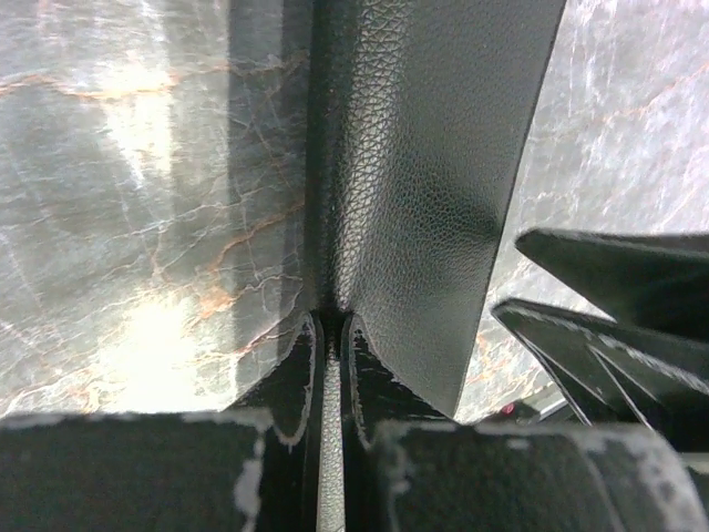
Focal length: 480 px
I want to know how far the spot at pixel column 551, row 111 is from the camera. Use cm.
About 23.9 cm.
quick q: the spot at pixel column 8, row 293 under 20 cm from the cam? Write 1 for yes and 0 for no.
1
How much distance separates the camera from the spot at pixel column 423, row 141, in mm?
About 151 mm.
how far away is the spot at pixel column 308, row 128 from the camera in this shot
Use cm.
About 14.1 cm.
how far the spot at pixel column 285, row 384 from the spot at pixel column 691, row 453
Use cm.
About 16.7 cm.
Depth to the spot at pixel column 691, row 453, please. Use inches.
About 6.9 in.
